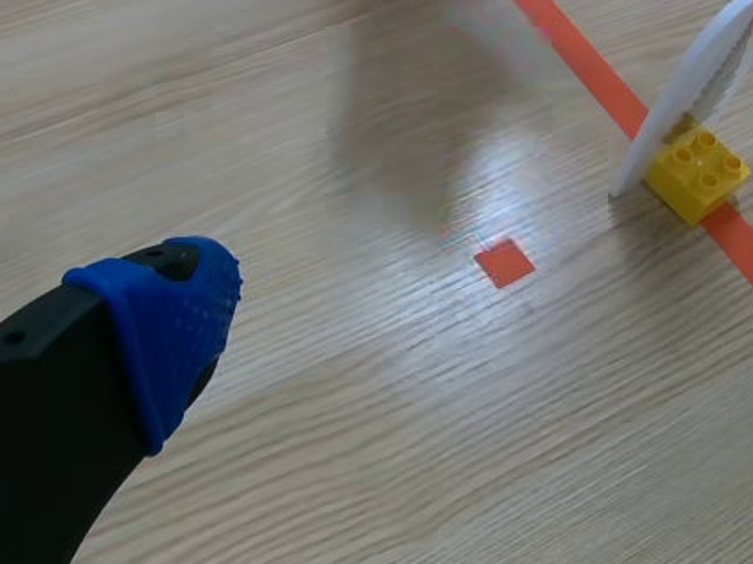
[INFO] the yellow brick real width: 3.5 cm
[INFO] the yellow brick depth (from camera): 30.6 cm
